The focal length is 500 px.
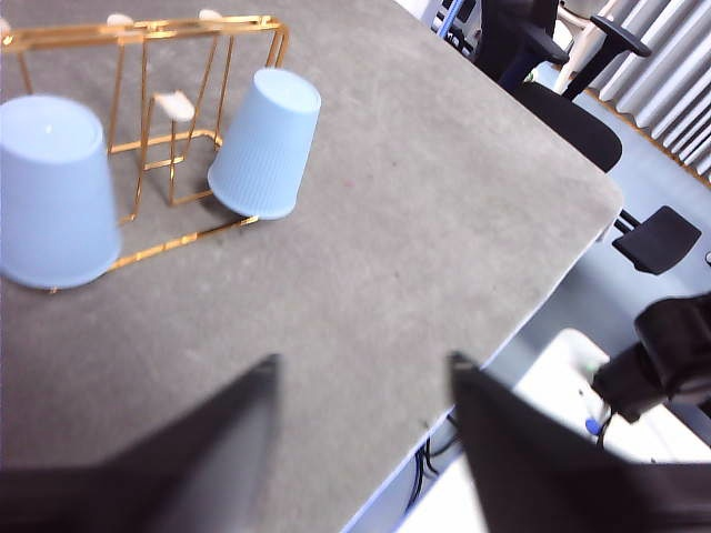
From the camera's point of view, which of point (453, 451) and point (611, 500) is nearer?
point (611, 500)

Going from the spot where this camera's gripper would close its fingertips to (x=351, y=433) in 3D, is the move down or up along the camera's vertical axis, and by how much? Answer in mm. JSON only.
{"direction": "down", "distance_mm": 107}

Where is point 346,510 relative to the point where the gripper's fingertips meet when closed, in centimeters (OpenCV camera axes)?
(-1.3, 15.0, 23.6)

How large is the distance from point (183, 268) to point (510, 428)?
0.397 metres

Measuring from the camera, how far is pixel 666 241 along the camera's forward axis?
5.148 ft

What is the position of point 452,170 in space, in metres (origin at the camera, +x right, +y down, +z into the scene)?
(0.121, -0.132, 0.684)

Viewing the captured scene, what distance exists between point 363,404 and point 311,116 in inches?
9.47

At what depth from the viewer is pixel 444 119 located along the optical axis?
75.7 centimetres

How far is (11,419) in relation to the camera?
0.327 m

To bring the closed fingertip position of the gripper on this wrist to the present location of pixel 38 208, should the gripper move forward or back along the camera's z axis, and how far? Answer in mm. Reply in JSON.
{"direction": "forward", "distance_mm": 165}

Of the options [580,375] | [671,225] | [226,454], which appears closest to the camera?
[226,454]

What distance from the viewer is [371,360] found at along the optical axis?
0.453 m

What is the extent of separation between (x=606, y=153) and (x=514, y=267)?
4.514 ft

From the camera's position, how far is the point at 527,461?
83 millimetres

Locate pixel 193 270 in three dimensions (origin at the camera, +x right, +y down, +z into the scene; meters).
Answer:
(-0.149, 0.003, 0.443)

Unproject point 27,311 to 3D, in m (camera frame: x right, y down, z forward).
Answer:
(-0.246, 0.032, 0.371)

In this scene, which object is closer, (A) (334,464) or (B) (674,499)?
(B) (674,499)

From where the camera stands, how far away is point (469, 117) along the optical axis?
789 millimetres

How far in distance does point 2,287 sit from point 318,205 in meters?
0.291

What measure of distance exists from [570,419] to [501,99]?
1.872ft

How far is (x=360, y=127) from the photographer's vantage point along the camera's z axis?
66.7 centimetres

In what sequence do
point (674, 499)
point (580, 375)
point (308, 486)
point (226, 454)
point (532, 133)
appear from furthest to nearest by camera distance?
point (532, 133) → point (580, 375) → point (308, 486) → point (226, 454) → point (674, 499)

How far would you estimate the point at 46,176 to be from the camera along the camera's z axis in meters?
0.283

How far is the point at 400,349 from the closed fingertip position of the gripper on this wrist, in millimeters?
345

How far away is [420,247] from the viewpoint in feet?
1.862

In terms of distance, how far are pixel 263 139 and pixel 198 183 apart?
0.136m

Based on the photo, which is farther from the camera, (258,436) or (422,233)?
(422,233)
